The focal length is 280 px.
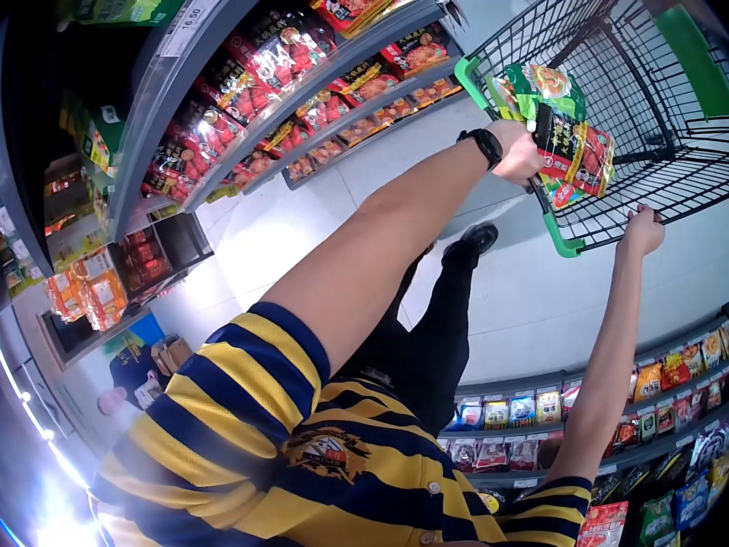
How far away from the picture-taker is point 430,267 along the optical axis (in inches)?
45.75

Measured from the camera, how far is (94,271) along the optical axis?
4.027 ft

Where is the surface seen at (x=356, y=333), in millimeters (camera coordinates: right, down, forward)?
(-5, 40, 187)

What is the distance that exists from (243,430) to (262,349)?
47mm

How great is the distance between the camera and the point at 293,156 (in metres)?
0.90

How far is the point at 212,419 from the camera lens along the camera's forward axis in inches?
4.39

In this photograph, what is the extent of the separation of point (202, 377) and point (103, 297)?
1933 millimetres

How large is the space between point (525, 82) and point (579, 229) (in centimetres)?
31.6

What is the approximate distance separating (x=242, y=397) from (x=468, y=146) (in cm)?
35.0

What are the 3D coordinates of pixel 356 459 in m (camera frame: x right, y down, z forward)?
(-0.004, 0.141, 0.179)

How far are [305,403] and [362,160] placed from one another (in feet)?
3.82

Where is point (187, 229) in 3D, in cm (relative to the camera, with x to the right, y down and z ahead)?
(-140.9, -35.0, 189.9)

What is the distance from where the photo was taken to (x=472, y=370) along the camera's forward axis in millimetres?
1279

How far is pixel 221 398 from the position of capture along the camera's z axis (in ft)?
0.40

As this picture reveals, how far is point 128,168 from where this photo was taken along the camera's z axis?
369 mm

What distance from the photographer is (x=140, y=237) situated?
1.49 metres

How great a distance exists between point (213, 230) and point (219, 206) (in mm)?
253

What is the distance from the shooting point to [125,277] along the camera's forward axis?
142.1 cm
